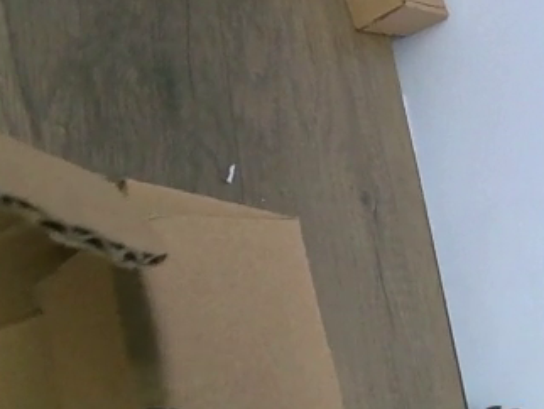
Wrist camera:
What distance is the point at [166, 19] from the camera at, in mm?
From where the picture was taken, the point at [166, 19] is about 409 millimeters away.
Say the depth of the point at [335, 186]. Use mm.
The depth of the point at [335, 186] is 489 millimeters.
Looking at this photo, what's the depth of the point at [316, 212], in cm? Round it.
The point at [316, 212] appears at a camera distance of 46 centimeters.
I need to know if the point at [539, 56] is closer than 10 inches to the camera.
no
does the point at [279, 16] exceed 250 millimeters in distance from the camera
yes
